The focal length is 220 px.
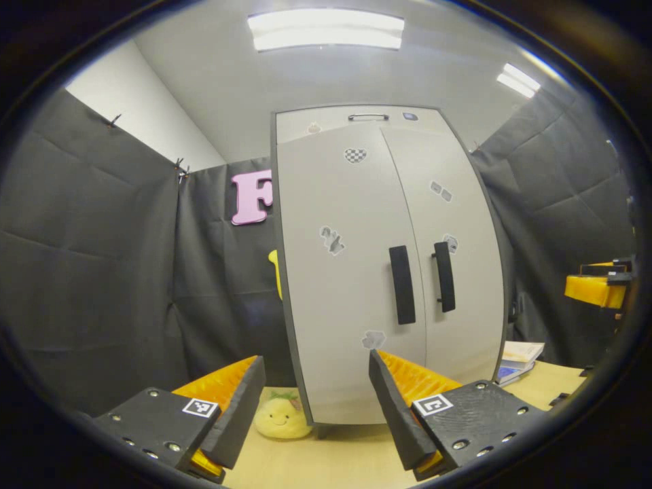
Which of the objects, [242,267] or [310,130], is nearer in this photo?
[310,130]

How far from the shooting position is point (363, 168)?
1.660ft

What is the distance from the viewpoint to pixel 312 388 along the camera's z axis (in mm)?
395

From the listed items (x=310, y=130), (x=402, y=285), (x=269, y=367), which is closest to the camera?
(x=402, y=285)

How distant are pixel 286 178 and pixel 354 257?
27.7 cm

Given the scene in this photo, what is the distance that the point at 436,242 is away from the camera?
18.08 inches

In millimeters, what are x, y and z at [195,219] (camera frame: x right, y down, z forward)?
(-767, -174, 1108)

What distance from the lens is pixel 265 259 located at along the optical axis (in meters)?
1.068

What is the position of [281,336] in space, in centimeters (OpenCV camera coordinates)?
(-21.5, 51.6, 97.0)

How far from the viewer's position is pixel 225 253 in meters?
1.063

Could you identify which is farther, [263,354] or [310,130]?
[263,354]

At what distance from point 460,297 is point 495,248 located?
19.8cm

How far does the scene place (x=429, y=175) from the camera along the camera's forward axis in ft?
1.630

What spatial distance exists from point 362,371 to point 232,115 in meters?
3.571

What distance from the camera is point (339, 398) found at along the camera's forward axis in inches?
15.21

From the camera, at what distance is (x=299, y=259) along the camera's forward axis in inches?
18.26

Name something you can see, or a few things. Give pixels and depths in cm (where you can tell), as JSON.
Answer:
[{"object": "pale grey shoe cabinet", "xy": [387, 272], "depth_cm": 44.9}, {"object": "wooden table", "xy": [343, 462]}, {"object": "yellow plush toy", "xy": [282, 418]}]

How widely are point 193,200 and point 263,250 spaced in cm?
61.7
